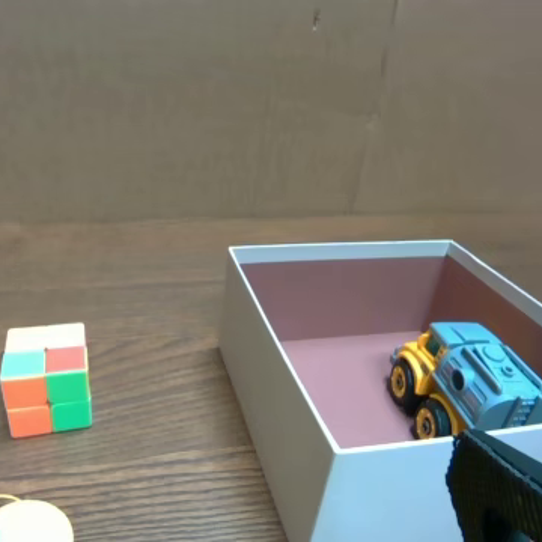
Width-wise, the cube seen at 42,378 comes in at 49 mm.
